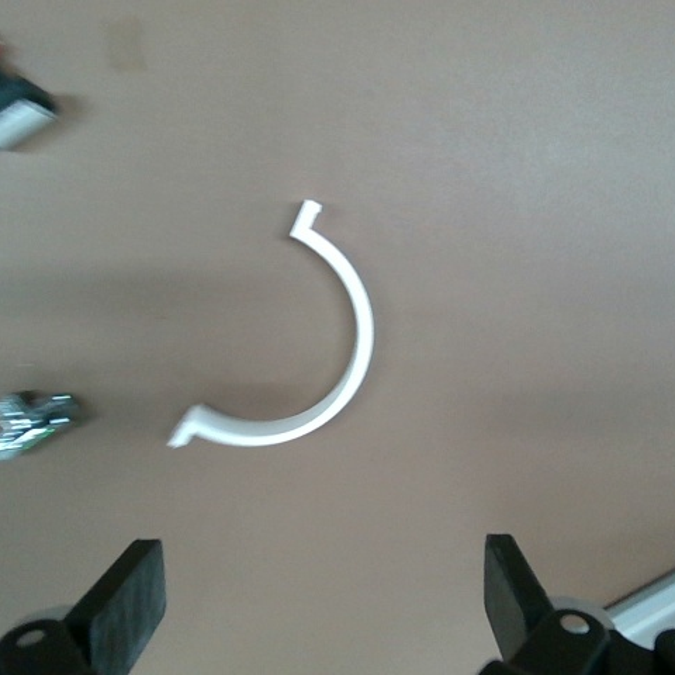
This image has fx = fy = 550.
Operator: How far does the hand have to reach forward to get level with the white curved strip at (206, 422)?
Robot: 22.0 centimeters.
Operator: need to line the fingers up with the white curved strip at (206, 422), which way, left or right?
Robot: Left.
